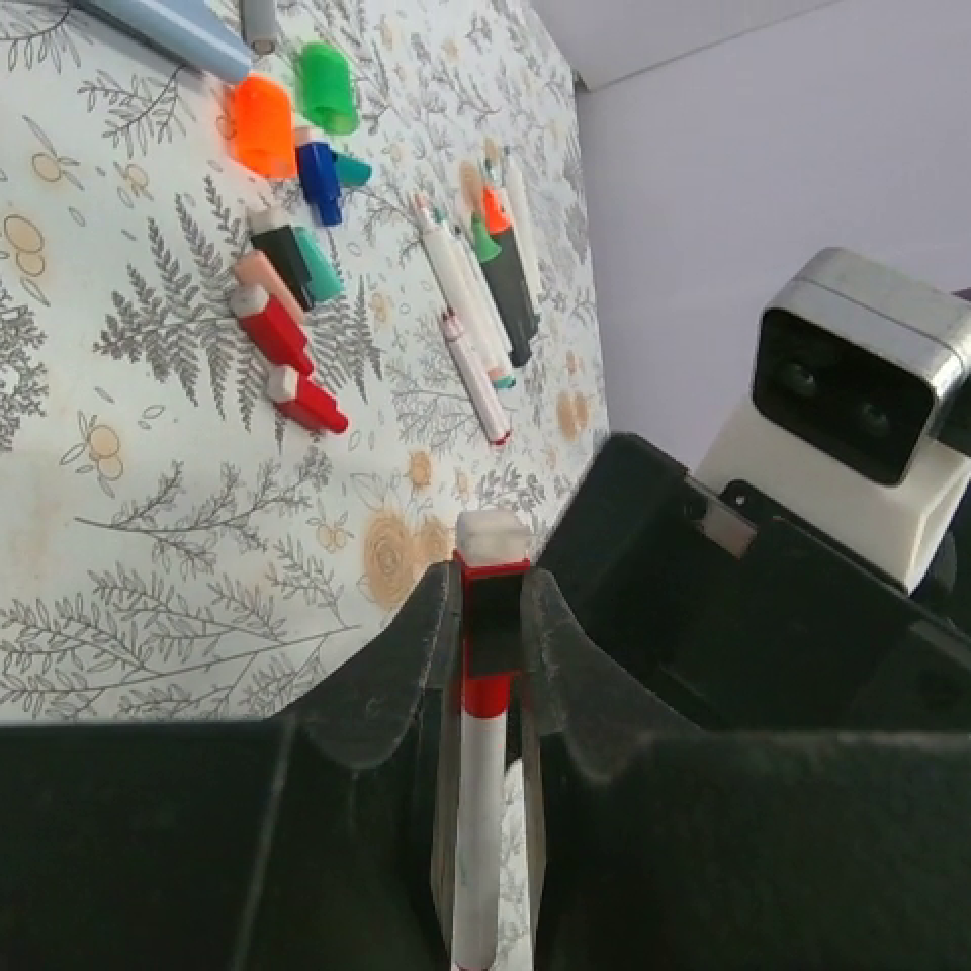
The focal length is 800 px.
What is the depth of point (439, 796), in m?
0.089
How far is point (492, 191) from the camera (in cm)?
50.6
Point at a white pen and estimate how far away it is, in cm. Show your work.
Location: (480, 389)
Opposite edges: (447, 313), (503, 441)
Size in the image = sqrt((503 - 447)^2 + (441 - 313)^2) = 140 px
Physical size ≈ 8.2 cm
Depth = focal length * physical size / size in the image = 800 * 8.2 / 140 = 46.9 cm
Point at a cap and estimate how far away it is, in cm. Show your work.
Location: (259, 102)
Opposite edges: (235, 129), (289, 123)
Size in the image = sqrt((289 - 235)^2 + (129 - 123)^2) = 54 px
Physical size ≈ 2.2 cm
Depth = focal length * physical size / size in the image = 800 * 2.2 / 54 = 32.6 cm
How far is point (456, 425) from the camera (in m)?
0.438
